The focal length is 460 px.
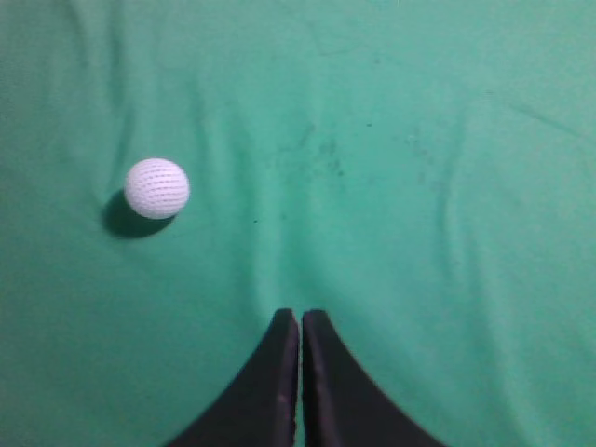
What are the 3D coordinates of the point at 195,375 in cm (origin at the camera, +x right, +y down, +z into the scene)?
(-6.6, 10.7, 29.0)

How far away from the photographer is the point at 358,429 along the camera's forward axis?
0.219ft

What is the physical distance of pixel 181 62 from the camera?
0.360 meters

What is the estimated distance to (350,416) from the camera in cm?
7.0

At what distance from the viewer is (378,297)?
305 millimetres

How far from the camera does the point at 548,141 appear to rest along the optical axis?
33.5 centimetres

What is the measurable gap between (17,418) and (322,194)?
0.239 meters

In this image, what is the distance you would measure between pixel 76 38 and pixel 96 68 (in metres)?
0.034

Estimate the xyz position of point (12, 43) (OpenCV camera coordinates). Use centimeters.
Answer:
(-22.9, -13.0, 36.6)

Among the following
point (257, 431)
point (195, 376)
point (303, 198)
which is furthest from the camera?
point (303, 198)

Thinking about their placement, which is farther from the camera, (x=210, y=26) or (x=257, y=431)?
(x=210, y=26)

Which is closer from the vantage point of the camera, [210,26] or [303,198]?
[303,198]

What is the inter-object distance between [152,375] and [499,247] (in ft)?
0.799

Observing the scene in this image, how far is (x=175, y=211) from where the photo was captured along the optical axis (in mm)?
303

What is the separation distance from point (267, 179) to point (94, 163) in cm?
12.5

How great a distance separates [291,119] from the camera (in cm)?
34.5

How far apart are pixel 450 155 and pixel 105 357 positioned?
271 millimetres

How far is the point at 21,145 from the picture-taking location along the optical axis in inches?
13.28

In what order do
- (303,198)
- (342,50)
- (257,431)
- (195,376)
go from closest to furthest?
1. (257,431)
2. (195,376)
3. (303,198)
4. (342,50)

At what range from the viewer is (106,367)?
29.1 centimetres

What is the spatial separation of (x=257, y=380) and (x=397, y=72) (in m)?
0.317

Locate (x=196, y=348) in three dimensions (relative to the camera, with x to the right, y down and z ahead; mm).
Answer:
(-67, 91, 295)

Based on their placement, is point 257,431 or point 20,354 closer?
point 257,431
